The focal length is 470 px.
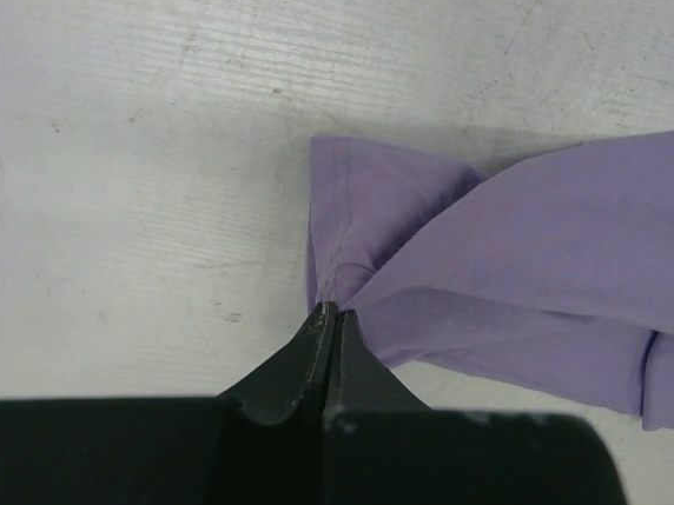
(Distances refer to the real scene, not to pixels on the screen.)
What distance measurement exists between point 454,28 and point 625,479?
0.347 m

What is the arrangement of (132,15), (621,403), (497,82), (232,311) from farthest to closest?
(621,403)
(232,311)
(497,82)
(132,15)

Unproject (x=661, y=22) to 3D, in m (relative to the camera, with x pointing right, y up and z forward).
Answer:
(0.175, 0.124, 0.245)

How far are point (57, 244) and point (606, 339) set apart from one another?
336mm

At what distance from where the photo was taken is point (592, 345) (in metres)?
0.294

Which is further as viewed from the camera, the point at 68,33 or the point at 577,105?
the point at 577,105

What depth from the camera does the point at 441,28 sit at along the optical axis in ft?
0.779

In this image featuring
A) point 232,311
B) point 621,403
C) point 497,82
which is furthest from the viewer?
point 621,403

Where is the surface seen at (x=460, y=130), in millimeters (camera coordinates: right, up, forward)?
(68, 67, 253)

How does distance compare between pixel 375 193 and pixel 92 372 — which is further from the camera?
pixel 92 372

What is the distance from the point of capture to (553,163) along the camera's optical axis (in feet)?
0.842

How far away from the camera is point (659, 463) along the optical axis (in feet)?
1.112

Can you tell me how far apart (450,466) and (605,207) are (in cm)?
27.9

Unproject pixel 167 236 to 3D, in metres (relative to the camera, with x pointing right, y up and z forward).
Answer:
(-0.093, 0.009, 0.258)

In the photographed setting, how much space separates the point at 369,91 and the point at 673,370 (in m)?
0.266

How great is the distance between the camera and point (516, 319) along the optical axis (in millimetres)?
272

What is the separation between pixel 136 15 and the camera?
0.226 meters

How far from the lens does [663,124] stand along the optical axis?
0.261 meters

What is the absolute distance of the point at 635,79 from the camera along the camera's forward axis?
25.3 centimetres

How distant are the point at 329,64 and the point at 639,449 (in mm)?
348

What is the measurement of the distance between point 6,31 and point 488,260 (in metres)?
0.266

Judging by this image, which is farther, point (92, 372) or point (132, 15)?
point (92, 372)

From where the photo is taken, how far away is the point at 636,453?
33.4 centimetres
